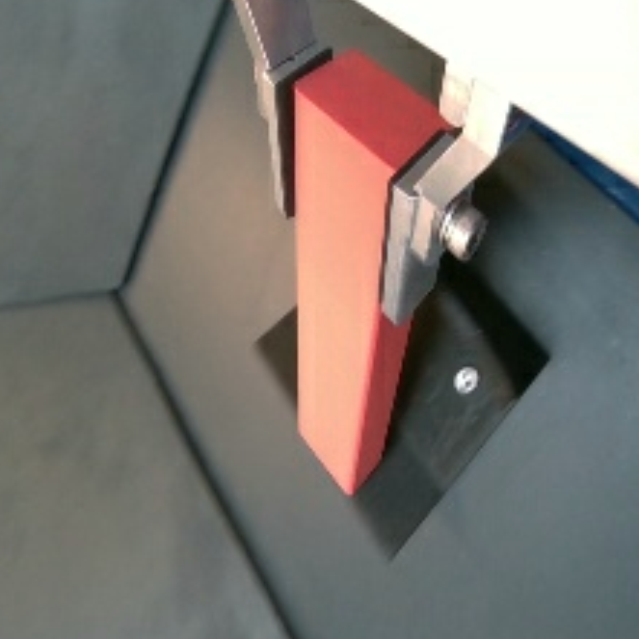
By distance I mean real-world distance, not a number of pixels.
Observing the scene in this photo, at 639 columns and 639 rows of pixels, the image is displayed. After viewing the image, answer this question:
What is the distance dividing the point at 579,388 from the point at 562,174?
0.246ft

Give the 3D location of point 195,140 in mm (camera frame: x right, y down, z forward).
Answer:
(-94, -102, 344)

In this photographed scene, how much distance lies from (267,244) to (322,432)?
0.412ft

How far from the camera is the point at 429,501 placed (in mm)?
240

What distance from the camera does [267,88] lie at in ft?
0.423

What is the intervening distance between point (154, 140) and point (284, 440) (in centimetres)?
19.9

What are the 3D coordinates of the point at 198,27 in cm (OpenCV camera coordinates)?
(-8.4, -15.3, 31.6)

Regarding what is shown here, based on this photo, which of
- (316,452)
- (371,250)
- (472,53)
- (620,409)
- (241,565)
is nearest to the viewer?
(472,53)

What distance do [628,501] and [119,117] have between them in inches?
14.50

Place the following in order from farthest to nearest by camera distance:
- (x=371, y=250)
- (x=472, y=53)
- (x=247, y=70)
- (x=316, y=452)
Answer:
(x=247, y=70) > (x=316, y=452) > (x=371, y=250) > (x=472, y=53)

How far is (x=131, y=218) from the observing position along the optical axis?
1.241 feet

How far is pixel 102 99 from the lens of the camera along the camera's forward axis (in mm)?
337

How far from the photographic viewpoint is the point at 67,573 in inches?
13.09

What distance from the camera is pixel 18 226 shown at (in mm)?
381

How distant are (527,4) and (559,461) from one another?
0.626 feet

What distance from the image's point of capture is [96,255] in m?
0.393

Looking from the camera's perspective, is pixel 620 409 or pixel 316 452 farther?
pixel 316 452

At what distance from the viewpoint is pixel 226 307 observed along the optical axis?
337 millimetres

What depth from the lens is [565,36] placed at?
0.064 m

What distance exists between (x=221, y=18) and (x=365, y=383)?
0.810ft

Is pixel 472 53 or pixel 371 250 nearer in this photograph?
pixel 472 53

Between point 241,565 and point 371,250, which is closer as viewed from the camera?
point 371,250

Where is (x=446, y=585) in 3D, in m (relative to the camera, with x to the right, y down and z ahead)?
(0.072, 0.113, 0.251)
